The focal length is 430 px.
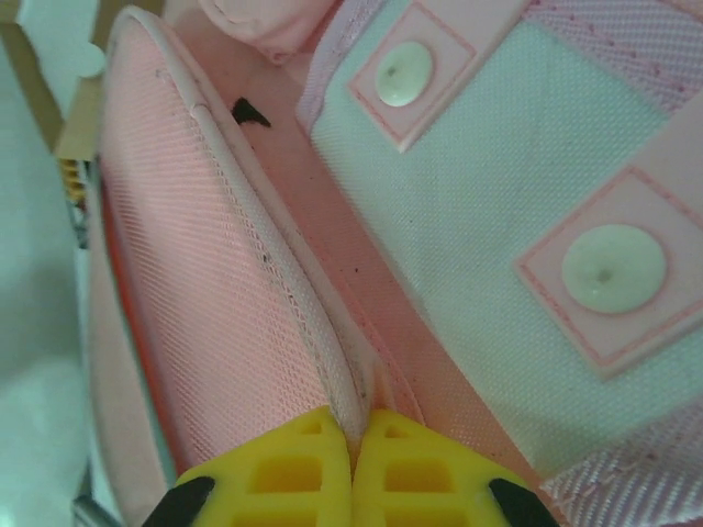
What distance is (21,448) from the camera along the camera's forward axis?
55.8 centimetres

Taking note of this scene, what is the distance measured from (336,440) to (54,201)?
64.7cm

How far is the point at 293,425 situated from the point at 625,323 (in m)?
0.065

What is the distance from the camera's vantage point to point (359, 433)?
0.079 m

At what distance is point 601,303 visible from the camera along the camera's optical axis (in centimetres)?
8.3

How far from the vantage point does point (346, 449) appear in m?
0.073

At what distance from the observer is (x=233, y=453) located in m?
0.071

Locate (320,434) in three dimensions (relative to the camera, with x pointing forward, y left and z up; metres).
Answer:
(0.078, 0.006, -0.030)

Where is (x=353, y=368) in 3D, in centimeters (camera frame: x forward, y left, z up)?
(8.8, 0.0, -2.1)

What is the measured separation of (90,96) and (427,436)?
0.393 m

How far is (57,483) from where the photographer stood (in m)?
0.592

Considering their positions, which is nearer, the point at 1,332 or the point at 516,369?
the point at 516,369

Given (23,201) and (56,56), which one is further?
(23,201)

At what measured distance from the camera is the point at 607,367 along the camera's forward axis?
8.2cm

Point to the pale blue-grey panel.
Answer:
(516, 165)

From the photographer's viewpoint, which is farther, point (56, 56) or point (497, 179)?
point (56, 56)

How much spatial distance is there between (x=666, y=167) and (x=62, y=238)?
67.7 cm

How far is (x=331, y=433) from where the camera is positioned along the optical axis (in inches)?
3.13
